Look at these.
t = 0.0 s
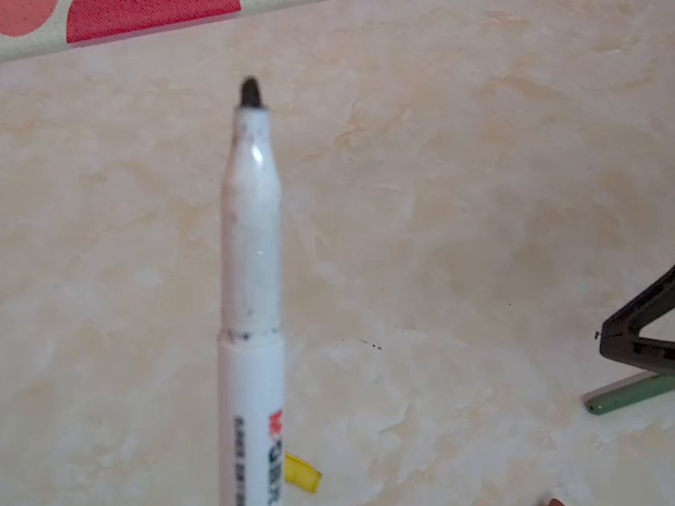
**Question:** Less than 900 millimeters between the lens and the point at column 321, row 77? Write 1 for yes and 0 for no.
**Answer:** 1

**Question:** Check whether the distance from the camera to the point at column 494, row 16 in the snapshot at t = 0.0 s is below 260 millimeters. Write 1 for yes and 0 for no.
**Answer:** 0

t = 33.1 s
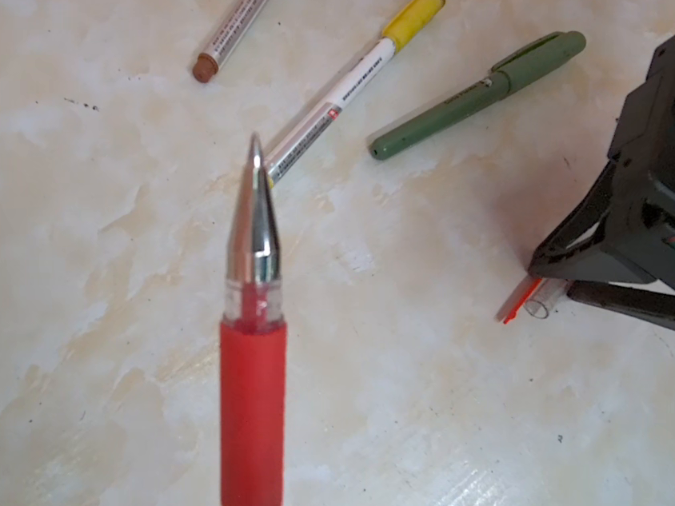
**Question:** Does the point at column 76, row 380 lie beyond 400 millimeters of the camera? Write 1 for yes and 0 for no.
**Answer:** 0

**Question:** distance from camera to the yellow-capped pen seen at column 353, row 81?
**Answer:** 257 millimeters, roughly.

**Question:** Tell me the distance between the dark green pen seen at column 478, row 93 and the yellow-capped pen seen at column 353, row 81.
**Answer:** Roughly 65 millimeters.

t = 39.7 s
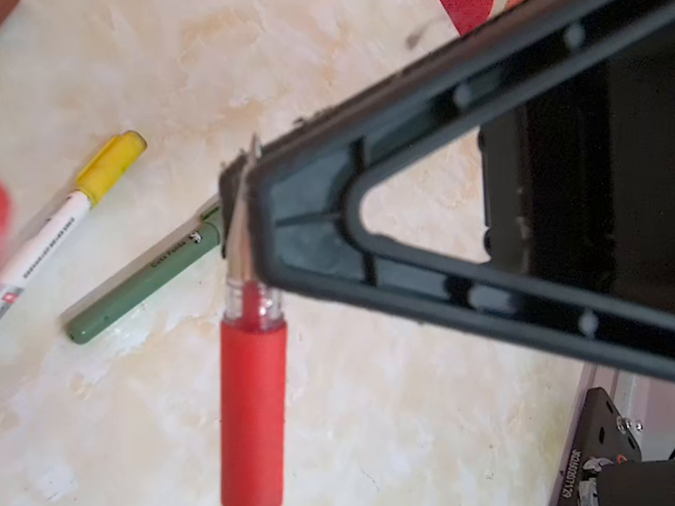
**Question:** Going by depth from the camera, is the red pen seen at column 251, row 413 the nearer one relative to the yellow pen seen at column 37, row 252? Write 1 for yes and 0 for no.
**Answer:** 1

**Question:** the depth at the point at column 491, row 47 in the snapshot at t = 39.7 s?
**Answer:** Estimated at 76 millimeters.

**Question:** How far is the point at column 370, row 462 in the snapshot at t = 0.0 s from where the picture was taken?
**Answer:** It's roughly 316 millimeters from the lens.

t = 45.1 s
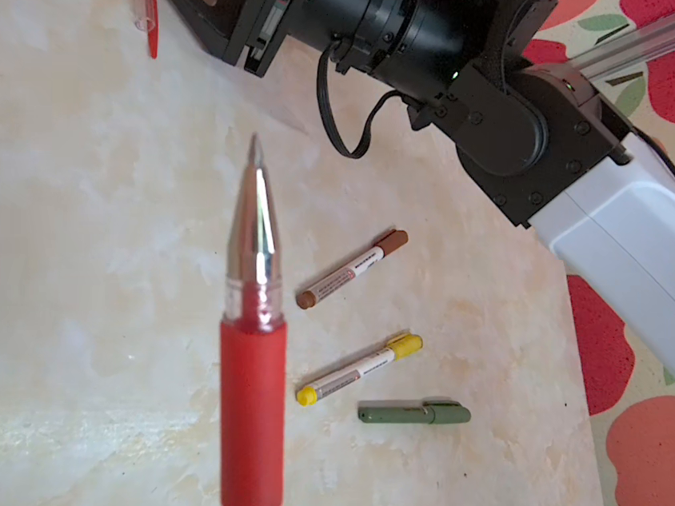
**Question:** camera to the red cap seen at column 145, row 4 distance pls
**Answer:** It's 300 millimeters away.

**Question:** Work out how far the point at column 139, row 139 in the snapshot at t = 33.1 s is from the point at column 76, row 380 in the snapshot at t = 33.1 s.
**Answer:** 98 millimeters or so.

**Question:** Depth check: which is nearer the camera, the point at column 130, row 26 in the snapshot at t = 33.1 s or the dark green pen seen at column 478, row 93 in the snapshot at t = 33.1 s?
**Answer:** The nearer one is the point at column 130, row 26 in the snapshot at t = 33.1 s.

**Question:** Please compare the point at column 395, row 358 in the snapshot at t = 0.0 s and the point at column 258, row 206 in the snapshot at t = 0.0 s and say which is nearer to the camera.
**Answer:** The point at column 258, row 206 in the snapshot at t = 0.0 s is nearer the lens.

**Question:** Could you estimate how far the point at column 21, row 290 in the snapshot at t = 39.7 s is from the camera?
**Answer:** The point at column 21, row 290 in the snapshot at t = 39.7 s sits about 176 millimeters away.

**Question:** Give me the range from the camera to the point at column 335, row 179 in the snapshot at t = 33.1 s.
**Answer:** Close to 252 millimeters.

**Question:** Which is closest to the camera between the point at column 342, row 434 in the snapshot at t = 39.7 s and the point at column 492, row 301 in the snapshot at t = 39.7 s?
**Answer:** The point at column 492, row 301 in the snapshot at t = 39.7 s is closer.

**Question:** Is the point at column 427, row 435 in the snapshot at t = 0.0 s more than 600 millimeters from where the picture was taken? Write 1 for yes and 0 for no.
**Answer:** 0

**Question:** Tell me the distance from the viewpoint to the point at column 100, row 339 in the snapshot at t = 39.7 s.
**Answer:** That's 201 millimeters.

